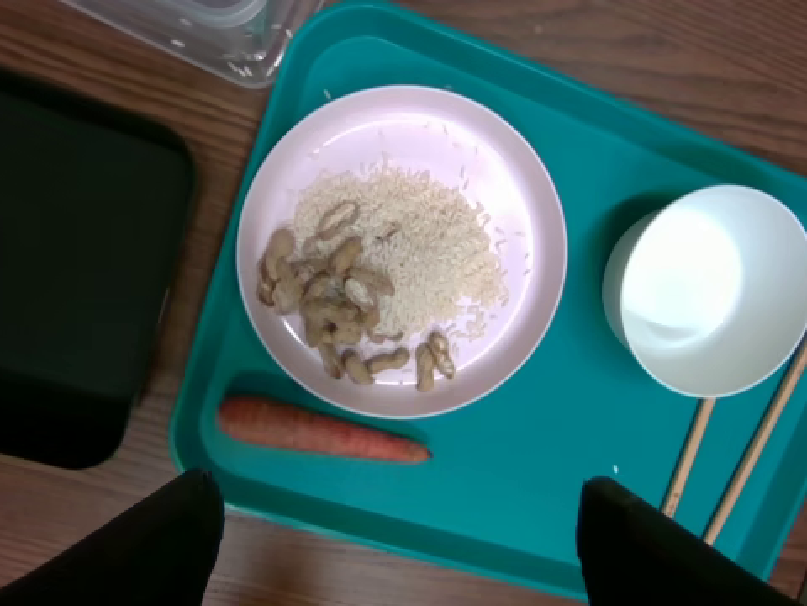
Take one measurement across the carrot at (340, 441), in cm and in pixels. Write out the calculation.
Real span ≈ 12.2 cm
Opposite edges: (219, 411), (421, 461)
Span in pixels = √((421 - 219)² + (461 - 411)²) = 208 px
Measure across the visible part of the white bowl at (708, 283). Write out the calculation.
Real span ≈ 11.4 cm
Opposite edges: (669, 208), (763, 379)
Span in pixels = √((763 - 669)² + (379 - 208)²) = 195 px
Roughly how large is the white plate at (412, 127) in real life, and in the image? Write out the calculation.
Real span ≈ 18.7 cm
Opposite edges: (401, 86), (401, 416)
Span in pixels = 416 - 86 = 330 px
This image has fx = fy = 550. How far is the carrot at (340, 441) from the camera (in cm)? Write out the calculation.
Depth = focal length · real span / span in pixels = 550 · 12.2 / 208 = 32.3 cm
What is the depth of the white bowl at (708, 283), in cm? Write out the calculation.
Depth = focal length · real span / span in pixels = 550 · 11.4 / 195 = 32.2 cm
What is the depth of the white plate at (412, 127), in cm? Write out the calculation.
Depth = focal length · real span / span in pixels = 550 · 18.7 / 330 = 31.2 cm
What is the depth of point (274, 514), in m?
0.328
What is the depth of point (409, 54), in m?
0.309
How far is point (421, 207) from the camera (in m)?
0.314
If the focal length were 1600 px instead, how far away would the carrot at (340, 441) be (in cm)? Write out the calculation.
Depth = focal length · real span / span in pixels = 1600 · 12.2 / 208 = 93.8 cm
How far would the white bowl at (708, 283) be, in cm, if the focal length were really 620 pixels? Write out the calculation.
Depth = focal length · real span / span in pixels = 620 · 11.4 / 195 = 36.2 cm
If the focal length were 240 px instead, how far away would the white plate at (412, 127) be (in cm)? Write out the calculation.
Depth = focal length · real span / span in pixels = 240 · 18.7 / 330 = 13.6 cm
